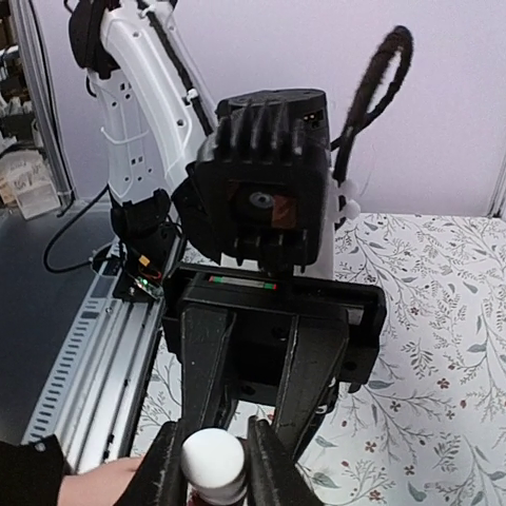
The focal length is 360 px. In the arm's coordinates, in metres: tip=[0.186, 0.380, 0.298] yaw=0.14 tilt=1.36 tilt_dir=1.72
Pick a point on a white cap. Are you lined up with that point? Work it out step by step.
White cap: at (212, 455)
Spot straight below the gripper: below the picture
Gap right in the picture ≈ 0.000 m
Gap up in the picture ≈ -0.012 m, ignoring height (the point only appears above the landing spot because of the viewpoint)
Picture right, in the arm's axes = (cos(yaw), sin(yaw)) = (cos(0.14), sin(0.14)) = (0.990, 0.140)
Picture up, in the arm's axes = (-sin(yaw), cos(yaw)) = (-0.140, 0.990)
Move = gap right × picture right + gap up × picture up = 0.000 × (0.990, 0.140) + (-0.012) × (-0.140, 0.990) = (0.002, -0.012) m
Goal = tip + move = (0.186, 0.380) + (0.002, -0.012) = (0.188, 0.368) m
Distance to move = √(0.002² + (-0.012)²) = 0.012 m
Lined up (within 0.02 m)? 0.012 < 0.02, so yes
